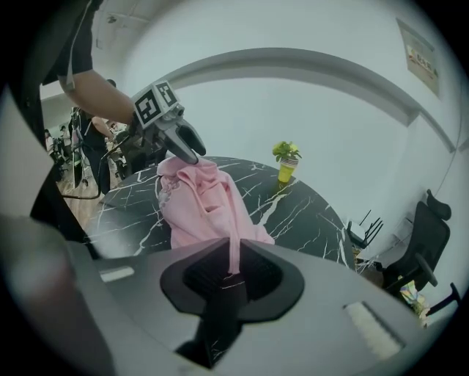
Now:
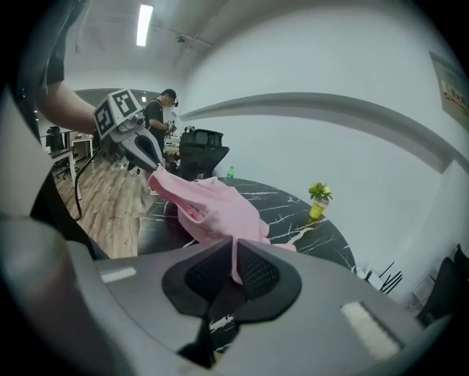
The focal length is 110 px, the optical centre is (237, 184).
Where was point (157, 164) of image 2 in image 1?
moved
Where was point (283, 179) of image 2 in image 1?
[243, 147]
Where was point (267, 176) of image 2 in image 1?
[226, 148]
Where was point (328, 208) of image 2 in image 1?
[298, 168]
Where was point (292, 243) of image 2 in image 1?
[266, 219]
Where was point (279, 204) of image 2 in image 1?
[242, 175]
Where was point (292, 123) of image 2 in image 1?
[244, 83]
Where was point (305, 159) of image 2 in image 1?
[264, 121]
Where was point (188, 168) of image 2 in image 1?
[136, 161]
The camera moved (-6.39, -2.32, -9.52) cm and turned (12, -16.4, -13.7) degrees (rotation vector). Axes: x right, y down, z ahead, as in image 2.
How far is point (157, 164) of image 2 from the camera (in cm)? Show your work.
Match in image 1: it moved, so can't triangulate
Estimated depth ≈ 22.0 cm
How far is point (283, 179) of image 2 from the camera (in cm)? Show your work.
Match in image 1: (243, 147)
Lens distortion: small
With the camera's turn undone = (243, 147) rotated by (-12, 16.4, 13.7) degrees = (281, 176)
Shift in y = 176 - 179 = -3 px, too small to triangulate
Estimated depth ≈ 100.7 cm
